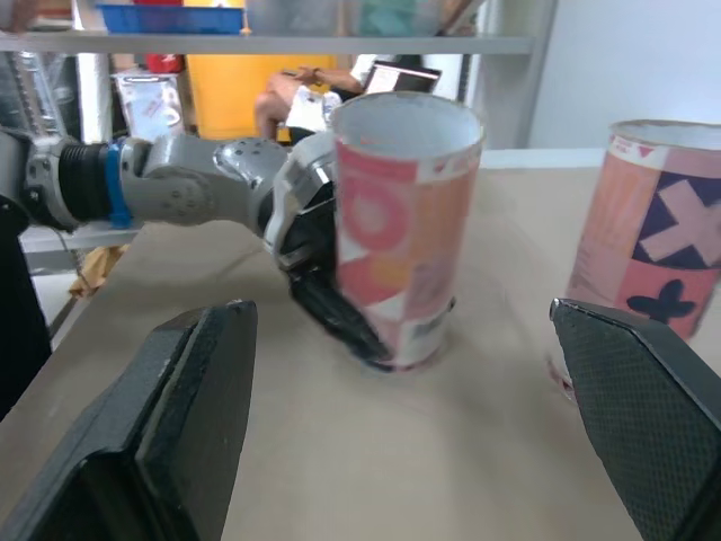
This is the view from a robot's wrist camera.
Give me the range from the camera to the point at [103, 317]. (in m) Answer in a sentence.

Looking through the camera, the point at [103, 317] is about 0.308 m away.

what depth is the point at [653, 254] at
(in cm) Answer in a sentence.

The distance from the camera to the point at [653, 254] is 19.8 cm.

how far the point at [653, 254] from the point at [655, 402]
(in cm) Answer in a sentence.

The estimated distance from the point at [655, 402] to the point at [653, 254] is 15.8 cm.

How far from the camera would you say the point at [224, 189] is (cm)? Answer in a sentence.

From the lens, the point at [224, 189] is about 31.2 cm away.

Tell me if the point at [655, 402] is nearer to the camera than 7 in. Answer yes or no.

yes

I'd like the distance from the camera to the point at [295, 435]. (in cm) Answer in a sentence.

The depth of the point at [295, 435] is 22.8 cm.

